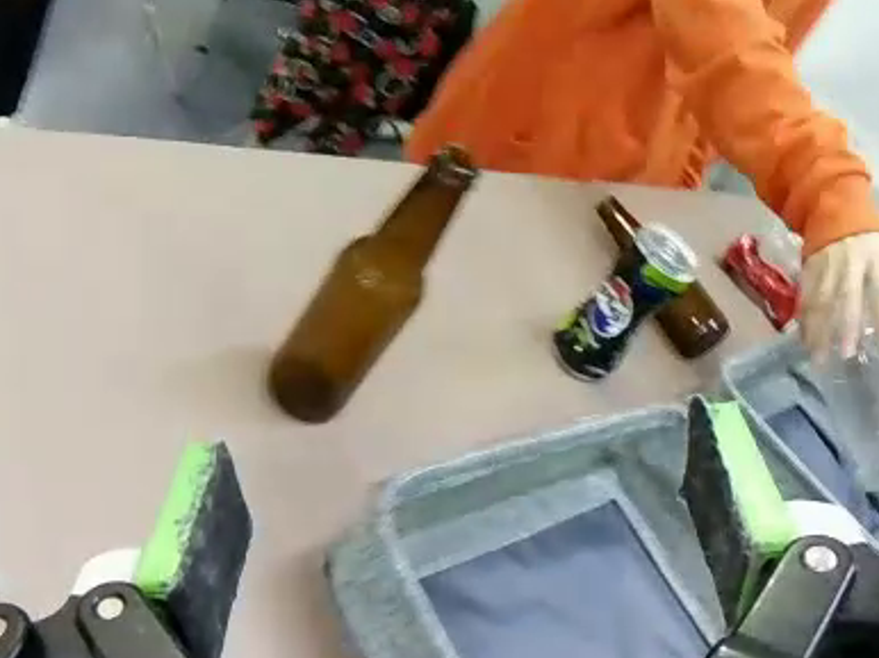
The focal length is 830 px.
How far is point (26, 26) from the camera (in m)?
1.272
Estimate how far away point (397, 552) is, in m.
0.352
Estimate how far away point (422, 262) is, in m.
0.433
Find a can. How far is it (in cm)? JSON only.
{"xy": [652, 272], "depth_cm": 59.6}
